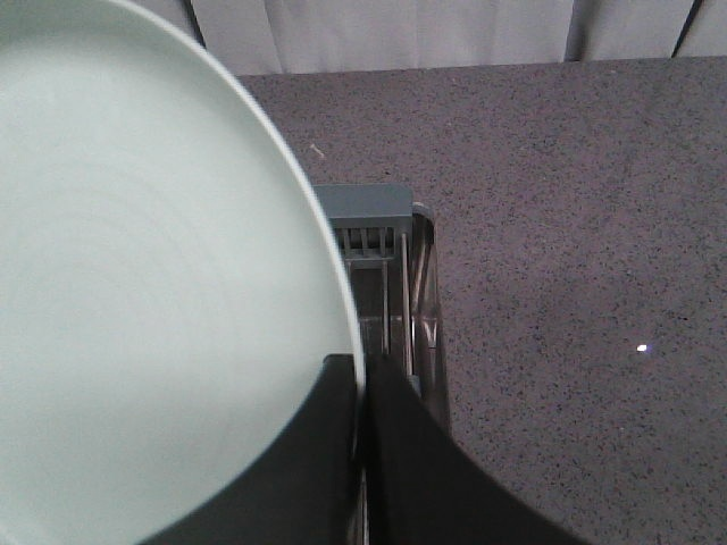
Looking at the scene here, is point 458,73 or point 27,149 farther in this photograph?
point 458,73

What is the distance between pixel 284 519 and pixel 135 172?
115 millimetres

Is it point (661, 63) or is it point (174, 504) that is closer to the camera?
point (174, 504)

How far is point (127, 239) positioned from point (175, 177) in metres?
0.02

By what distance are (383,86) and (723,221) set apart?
0.33m

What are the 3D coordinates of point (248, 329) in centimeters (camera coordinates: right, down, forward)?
(-3.0, 2.0, 14.6)

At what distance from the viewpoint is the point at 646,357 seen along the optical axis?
399 millimetres

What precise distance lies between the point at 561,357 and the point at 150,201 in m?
0.33

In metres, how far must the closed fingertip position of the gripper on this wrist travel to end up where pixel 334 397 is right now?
0.03

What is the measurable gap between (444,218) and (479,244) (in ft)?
0.13

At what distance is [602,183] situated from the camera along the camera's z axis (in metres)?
0.49

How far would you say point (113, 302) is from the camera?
156 mm

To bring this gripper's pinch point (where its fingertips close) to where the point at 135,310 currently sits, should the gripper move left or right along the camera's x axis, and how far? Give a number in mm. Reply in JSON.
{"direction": "left", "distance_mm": 62}

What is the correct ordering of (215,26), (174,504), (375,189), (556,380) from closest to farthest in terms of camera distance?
(174,504) < (556,380) < (375,189) < (215,26)

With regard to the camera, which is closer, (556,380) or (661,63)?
(556,380)

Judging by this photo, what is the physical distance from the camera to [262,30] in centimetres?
55.5

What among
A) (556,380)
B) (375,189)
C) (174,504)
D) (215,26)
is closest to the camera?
(174,504)

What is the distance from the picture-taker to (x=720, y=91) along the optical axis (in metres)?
0.54

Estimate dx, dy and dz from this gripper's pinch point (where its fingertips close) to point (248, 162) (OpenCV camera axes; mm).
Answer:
(-29, -53, 23)

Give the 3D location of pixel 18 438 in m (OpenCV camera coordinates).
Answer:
(-0.098, 0.052, 0.161)

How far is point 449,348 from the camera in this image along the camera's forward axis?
0.41 metres

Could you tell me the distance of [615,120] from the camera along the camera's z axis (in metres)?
0.53

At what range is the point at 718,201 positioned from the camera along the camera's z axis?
469mm

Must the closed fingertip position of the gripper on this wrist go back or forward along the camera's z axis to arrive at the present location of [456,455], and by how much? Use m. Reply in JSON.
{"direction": "back", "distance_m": 0.041}

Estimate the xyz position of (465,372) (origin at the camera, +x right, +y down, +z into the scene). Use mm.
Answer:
(73, 85, 403)

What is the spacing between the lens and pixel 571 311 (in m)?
0.42

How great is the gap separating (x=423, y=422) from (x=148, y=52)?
11.4cm
